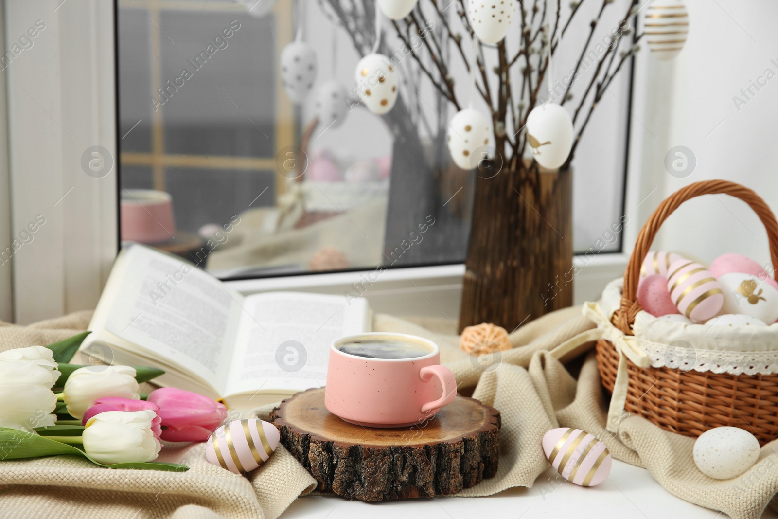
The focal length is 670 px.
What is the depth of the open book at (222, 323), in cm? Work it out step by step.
Endpoints: (112, 268), (367, 330)
Actual size ≈ 34.8 cm
Size in the image = sqrt((367 - 112)^2 + (330 - 268)^2) = 262 px
Depth = focal length * actual size / size in the image = 670 * 34.8 / 262 = 89.0 cm
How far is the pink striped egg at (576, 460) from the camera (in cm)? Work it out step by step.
Endpoints: (545, 455), (610, 455)
Actual size ≈ 6.5 cm
Size in the image = 610 - 545 = 65 px
Depth = focal length * actual size / size in the image = 670 * 6.5 / 65 = 67.0 cm
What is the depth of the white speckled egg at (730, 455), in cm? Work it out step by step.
Endpoints: (692, 452), (760, 452)
Actual size ≈ 6.9 cm
Size in the image = 760 - 692 = 68 px
Depth = focal length * actual size / size in the image = 670 * 6.9 / 68 = 68.0 cm
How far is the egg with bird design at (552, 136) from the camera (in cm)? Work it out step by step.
Endpoints: (549, 102), (549, 169)
Actual size ≈ 8.7 cm
Size in the image = 169 - 102 = 67 px
Depth = focal length * actual size / size in the image = 670 * 8.7 / 67 = 87.0 cm
